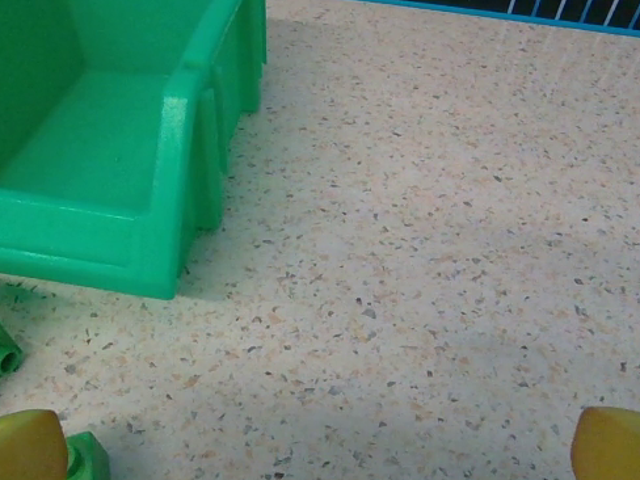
(1) Work out how far point (276,426) is from point (584,332). Answer in millimeters.
Solution: 123 mm
(2) point (276,426) vs point (584,332), which is further away
Solution: point (584,332)
(3) Work out how far point (421,264) is from the camera's viewpoint. Answer in millimeters.
Solution: 218 mm
